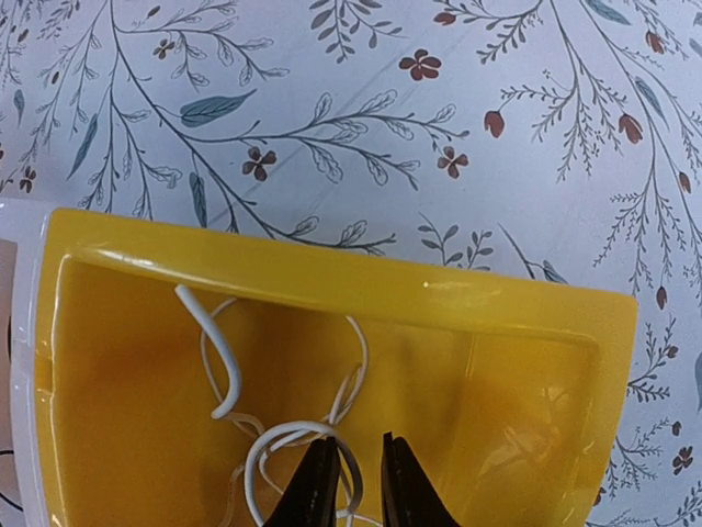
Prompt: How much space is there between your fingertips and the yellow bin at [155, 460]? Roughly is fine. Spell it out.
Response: sixty millimetres

